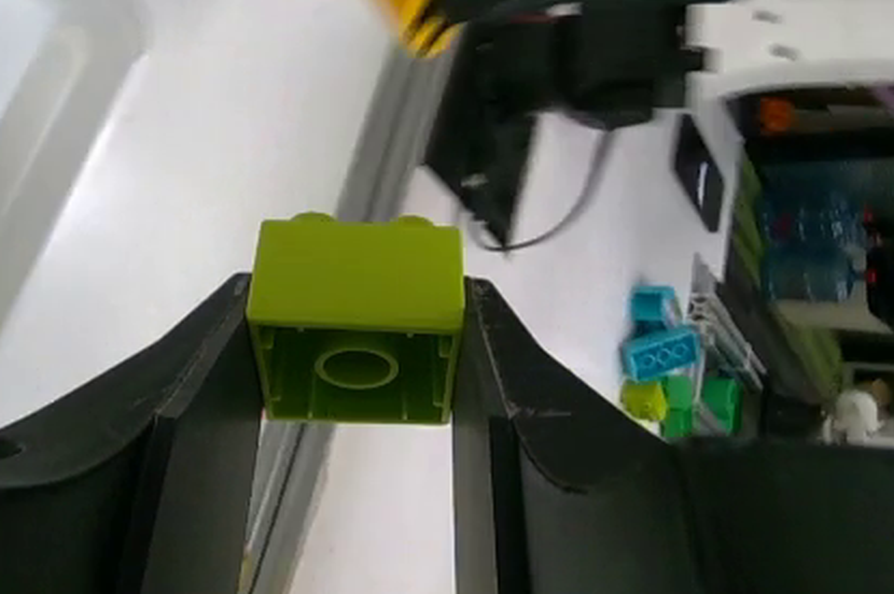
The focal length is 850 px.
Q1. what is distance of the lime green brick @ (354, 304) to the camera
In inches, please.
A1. Roughly 4.9 in.

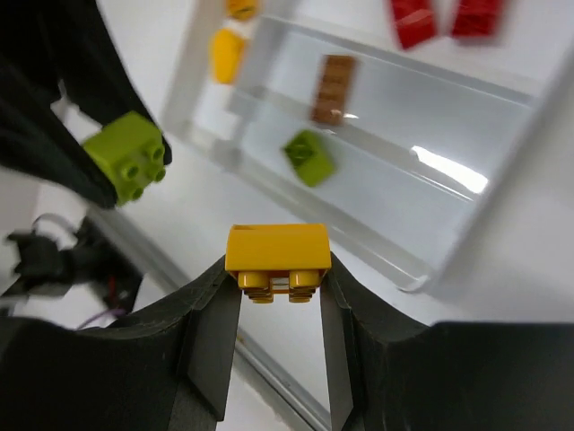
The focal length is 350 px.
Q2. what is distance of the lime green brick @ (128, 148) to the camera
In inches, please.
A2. Roughly 6.3 in.

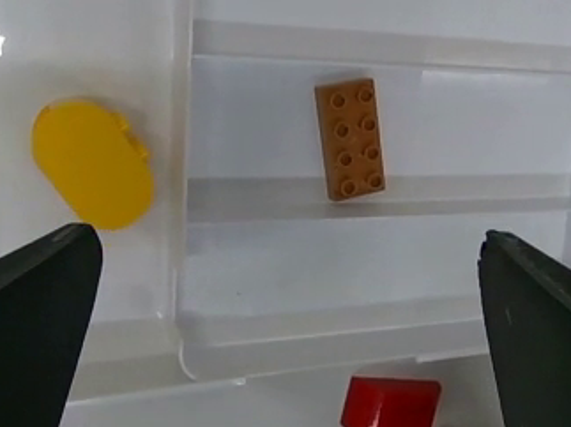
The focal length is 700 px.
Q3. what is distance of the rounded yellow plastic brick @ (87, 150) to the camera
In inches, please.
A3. Roughly 12.1 in.

